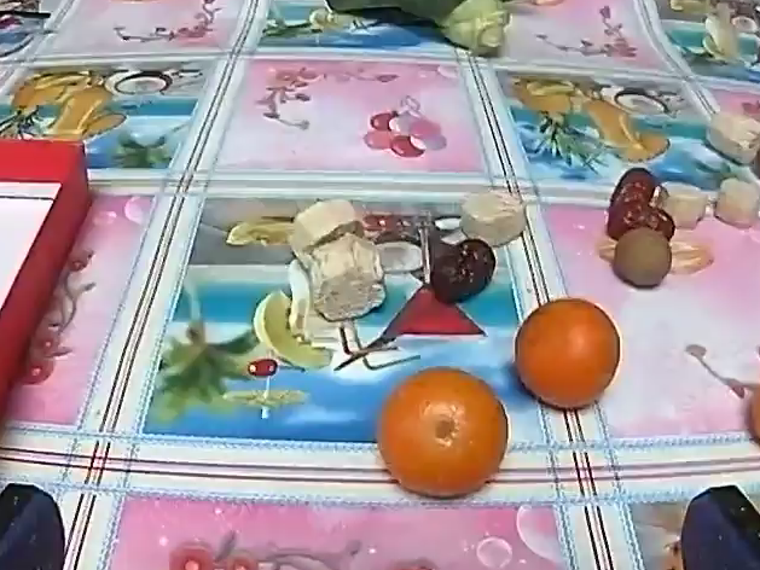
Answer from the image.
<question>Does reaching the orange @ (439, 425) with the camera take a longer move than reaching the beige chunk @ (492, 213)?</question>
<answer>no</answer>
<question>Trimming the picture strip by strip from its top, does the beige chunk survive longer than the orange @ (439, 425)?</question>
<answer>no</answer>
<question>A rangefinder aimed at the beige chunk accidentally measured the orange @ (439, 425) instead. Is the resulting reading for the beige chunk too high or too low?</question>
<answer>too low</answer>
